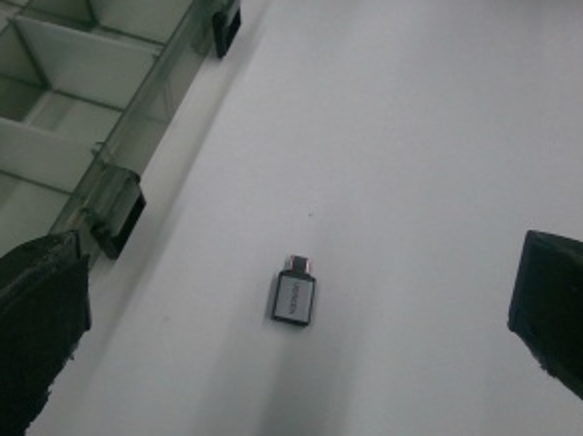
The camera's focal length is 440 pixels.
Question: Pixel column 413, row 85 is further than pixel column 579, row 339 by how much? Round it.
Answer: ~6 inches.

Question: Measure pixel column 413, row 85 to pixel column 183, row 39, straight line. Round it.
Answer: ~5 inches.

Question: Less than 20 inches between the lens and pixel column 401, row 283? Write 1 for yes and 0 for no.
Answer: 1

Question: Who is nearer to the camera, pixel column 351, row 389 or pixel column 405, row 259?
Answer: Pixel column 351, row 389.

